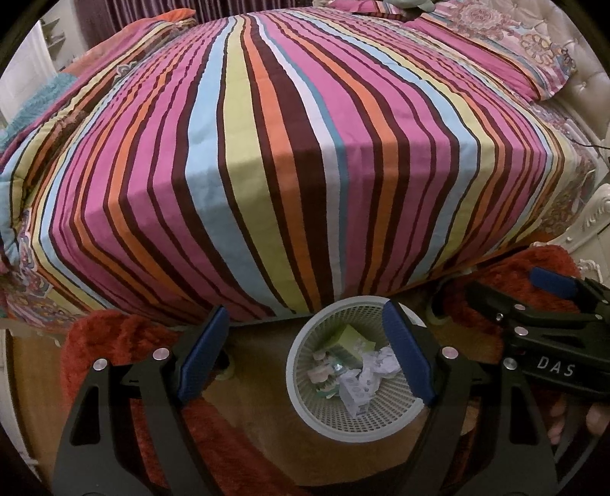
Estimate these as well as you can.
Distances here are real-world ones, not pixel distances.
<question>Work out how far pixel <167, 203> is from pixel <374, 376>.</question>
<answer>0.453 meters.</answer>
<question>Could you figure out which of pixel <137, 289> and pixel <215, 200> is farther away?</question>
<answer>Pixel <137, 289>.</answer>
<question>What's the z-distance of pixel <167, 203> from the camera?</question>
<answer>0.179 meters.</answer>
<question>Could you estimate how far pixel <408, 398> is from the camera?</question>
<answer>0.317 meters.</answer>
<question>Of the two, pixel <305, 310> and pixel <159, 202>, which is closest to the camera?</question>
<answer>Pixel <159, 202>.</answer>
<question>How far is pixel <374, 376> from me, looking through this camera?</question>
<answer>0.404 meters.</answer>
